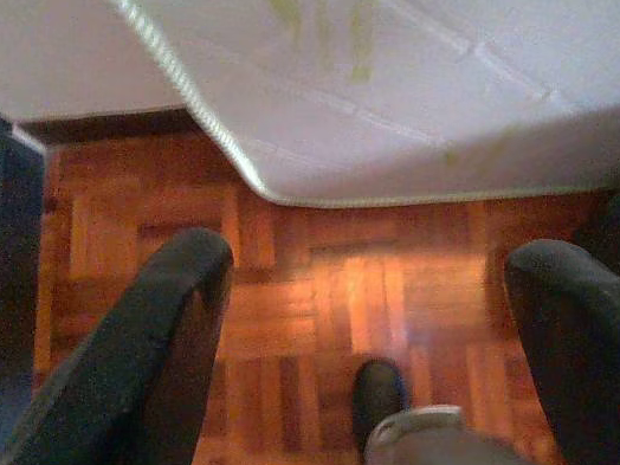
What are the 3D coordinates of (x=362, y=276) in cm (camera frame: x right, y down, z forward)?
(7.2, 6.0, 65.8)

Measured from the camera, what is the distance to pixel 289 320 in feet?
2.154

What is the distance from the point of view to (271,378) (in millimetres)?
643

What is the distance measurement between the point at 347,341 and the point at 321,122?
342 millimetres

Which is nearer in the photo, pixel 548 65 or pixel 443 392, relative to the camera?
pixel 548 65

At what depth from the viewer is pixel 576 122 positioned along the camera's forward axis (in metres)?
0.410

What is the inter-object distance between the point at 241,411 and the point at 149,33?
50.2cm

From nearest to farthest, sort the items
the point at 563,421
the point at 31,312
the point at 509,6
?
the point at 563,421, the point at 509,6, the point at 31,312

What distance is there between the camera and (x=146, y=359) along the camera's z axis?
2.49 inches

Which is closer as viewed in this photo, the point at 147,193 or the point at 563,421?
the point at 563,421

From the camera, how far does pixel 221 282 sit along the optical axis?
3.76 inches

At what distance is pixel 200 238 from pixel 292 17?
20.6 cm

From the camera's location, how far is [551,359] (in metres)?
0.083

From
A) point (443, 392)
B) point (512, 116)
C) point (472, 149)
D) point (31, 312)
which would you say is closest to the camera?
point (512, 116)

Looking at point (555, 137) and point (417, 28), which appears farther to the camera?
point (555, 137)

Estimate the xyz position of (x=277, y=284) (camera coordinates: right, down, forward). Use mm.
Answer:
(-44, 72, 669)

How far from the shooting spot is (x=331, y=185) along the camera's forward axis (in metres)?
0.565

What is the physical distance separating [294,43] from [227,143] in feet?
0.527

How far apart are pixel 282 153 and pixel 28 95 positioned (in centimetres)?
36.1

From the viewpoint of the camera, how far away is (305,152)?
45.8 cm

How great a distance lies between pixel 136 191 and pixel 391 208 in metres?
0.371

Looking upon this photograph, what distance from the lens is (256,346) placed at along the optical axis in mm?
655

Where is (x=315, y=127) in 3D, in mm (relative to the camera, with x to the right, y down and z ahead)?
(5, -88, 404)
